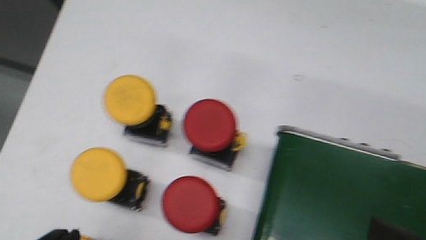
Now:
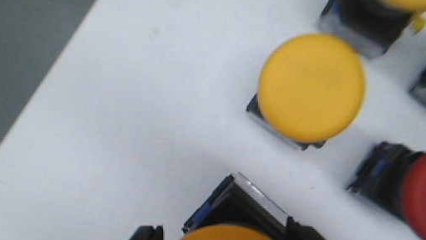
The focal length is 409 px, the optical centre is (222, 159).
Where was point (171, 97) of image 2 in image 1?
[53, 206]
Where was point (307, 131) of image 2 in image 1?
[101, 195]
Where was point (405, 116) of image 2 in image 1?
[195, 172]
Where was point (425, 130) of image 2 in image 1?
[208, 176]
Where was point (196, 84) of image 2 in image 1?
[67, 193]
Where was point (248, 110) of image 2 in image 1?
hidden
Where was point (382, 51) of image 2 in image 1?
[160, 142]
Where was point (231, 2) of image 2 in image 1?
[76, 140]
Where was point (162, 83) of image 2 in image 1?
[45, 199]
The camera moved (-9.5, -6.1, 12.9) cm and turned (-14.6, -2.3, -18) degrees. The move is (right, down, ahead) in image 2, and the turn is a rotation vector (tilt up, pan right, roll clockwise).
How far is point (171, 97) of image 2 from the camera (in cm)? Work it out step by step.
Match in image 1: (53, 206)
Lens distortion: small
Corrected for the turn = (53, 206) rotated by (14.6, 2.3, 18) degrees = (79, 50)
Disparity in x = 79 - 171 = -92 px
Pixels from centre = 79 - 222 = -143 px
Depth = (focal length · move right - pixels from centre · move ahead) / disparity = (409 · (-9.5) - (-143) · 12.9) / (-92) = (-3885.5 - (-1844.7)) / (-92) = -2040.8 / (-92) = 22.2 cm
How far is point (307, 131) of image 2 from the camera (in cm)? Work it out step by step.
Match in image 1: (101, 195)
Lens distortion: small
Corrected for the turn = (101, 195) rotated by (14.6, 2.3, 18) degrees = (127, 55)
Disparity in x = 127 - 307 = -180 px
Pixels from centre = 127 - 222 = -95 px
Depth = (focal length · move right - pixels from centre · move ahead) / disparity = (409 · (-9.5) - (-95) · 12.9) / (-180) = (-3885.5 - (-1225.5)) / (-180) = -2660 / (-180) = 14.8 cm
